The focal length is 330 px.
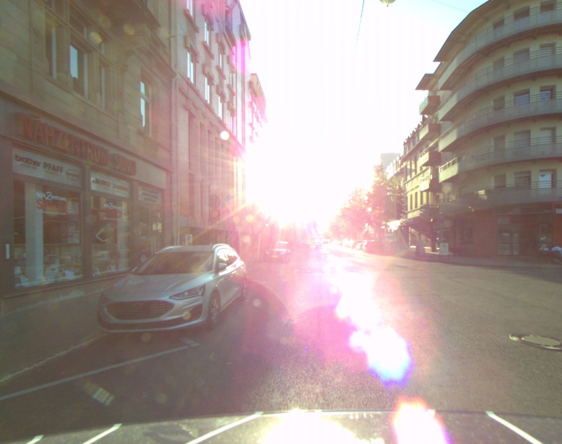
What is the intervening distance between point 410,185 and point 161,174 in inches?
1503

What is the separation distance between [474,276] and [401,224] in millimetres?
32983

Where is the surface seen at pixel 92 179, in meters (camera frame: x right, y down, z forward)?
(-5.31, -1.17, 10.45)

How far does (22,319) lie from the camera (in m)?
7.56

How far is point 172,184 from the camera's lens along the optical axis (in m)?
15.1

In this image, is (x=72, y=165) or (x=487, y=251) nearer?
(x=72, y=165)

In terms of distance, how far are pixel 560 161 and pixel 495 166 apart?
384cm

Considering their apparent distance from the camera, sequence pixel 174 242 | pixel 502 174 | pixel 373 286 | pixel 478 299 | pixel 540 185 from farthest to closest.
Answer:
pixel 502 174 > pixel 540 185 > pixel 174 242 > pixel 373 286 > pixel 478 299

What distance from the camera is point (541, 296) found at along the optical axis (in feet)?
27.9

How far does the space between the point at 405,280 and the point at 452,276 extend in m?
2.60

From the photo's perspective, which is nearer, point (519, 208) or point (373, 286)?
point (373, 286)

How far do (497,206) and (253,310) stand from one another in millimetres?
21747

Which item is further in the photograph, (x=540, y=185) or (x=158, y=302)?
(x=540, y=185)

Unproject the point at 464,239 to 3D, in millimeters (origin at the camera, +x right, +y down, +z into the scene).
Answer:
(16290, 1544, 27691)

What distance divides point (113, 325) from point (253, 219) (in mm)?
29057

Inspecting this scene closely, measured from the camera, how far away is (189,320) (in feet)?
17.7

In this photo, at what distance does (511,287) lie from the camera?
32.9ft

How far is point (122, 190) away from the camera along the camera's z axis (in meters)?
12.0

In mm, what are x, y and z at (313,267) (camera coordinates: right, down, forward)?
(1994, 2631, 18961)

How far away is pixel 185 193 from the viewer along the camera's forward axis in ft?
54.8

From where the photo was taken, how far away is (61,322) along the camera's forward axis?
23.9ft

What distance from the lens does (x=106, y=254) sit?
1151 cm

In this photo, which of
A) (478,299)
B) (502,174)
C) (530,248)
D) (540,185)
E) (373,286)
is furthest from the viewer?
(530,248)
